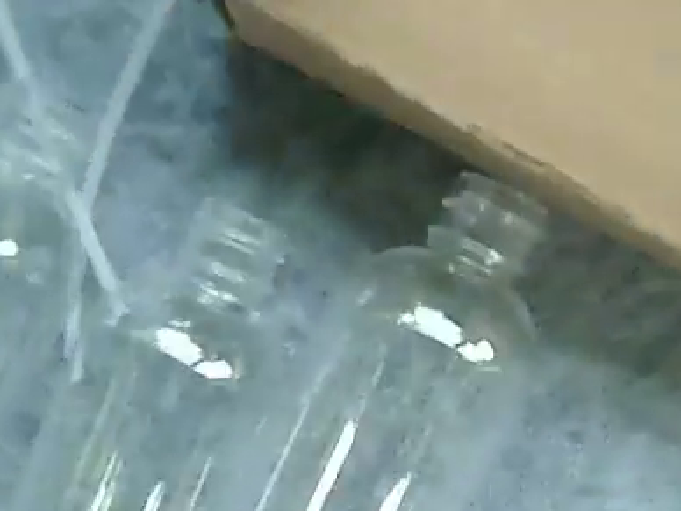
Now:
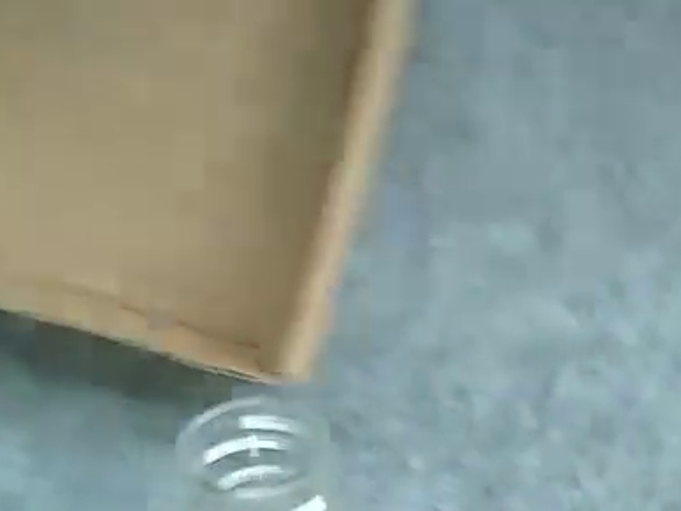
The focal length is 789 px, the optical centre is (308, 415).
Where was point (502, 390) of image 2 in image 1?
out of view
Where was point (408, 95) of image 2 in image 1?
out of view
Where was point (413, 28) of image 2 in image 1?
out of view
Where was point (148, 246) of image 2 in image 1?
out of view
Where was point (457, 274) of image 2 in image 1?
out of view
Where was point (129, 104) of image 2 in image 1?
out of view
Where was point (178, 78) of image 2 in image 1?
out of view
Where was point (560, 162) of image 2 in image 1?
out of view
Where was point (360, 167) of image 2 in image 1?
out of view
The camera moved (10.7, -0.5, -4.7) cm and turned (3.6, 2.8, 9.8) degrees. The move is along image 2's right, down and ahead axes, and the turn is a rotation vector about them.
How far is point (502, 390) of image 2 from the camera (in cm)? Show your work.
Same point in image 1: out of view, so can't triangulate
Depth: about 21.9 cm
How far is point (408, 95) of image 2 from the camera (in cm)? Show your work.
Same point in image 1: out of view, so can't triangulate
Depth: about 20.4 cm
